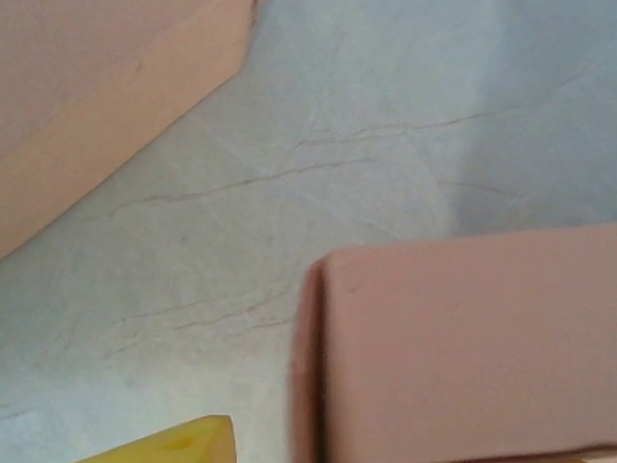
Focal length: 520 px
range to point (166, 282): 12.8 cm
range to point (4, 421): 11.9 cm
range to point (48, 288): 12.2 cm
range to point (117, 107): 9.7 cm
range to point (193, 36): 9.5 cm
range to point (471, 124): 14.6 cm
